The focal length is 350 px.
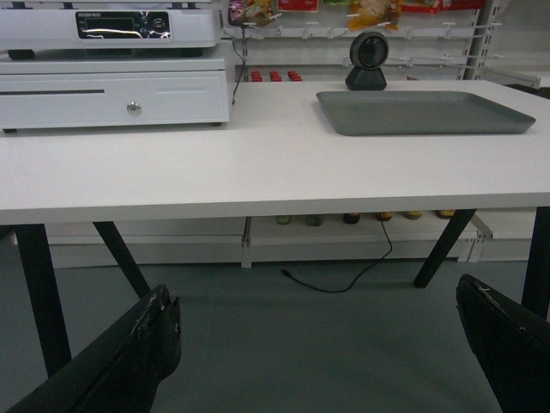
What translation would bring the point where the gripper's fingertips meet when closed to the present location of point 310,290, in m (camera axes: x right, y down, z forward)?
(0.112, 0.279, 1.242)

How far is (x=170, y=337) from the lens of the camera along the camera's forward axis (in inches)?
3.89

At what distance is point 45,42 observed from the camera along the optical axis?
0.515 m

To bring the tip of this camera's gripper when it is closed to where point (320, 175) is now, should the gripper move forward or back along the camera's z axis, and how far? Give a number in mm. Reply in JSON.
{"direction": "forward", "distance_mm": 349}

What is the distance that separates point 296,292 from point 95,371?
129.5 centimetres

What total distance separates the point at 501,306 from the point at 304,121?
60.6 centimetres

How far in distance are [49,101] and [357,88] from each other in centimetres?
66.6

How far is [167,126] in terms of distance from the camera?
0.619m

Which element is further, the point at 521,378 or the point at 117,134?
the point at 117,134

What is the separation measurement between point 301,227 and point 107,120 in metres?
0.945

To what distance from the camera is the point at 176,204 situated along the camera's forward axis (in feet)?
1.258

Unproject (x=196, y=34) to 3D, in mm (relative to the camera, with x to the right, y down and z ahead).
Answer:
(-128, -275, 532)

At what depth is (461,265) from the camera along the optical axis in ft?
4.796

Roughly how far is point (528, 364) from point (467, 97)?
839 millimetres

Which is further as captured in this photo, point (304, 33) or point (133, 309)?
point (304, 33)

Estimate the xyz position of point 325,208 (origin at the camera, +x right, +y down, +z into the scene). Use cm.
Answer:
(5.2, -0.5, 39.7)

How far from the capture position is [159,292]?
9.1cm

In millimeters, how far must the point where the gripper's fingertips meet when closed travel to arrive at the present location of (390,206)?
326

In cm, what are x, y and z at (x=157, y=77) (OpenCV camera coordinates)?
(-19.2, -21.5, 54.7)

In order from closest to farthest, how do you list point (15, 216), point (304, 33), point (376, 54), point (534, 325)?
point (534, 325)
point (15, 216)
point (376, 54)
point (304, 33)

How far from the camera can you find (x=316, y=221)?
1.405 metres

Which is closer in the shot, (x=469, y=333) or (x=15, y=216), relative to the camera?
(x=469, y=333)

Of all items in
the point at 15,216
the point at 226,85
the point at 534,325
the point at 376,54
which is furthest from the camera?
the point at 376,54

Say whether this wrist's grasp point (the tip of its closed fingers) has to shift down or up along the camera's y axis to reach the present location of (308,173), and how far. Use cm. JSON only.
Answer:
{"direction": "up", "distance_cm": 7.4}

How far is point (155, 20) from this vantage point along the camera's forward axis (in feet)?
1.701

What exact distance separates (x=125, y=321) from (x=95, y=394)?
18 mm

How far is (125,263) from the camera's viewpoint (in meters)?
1.112
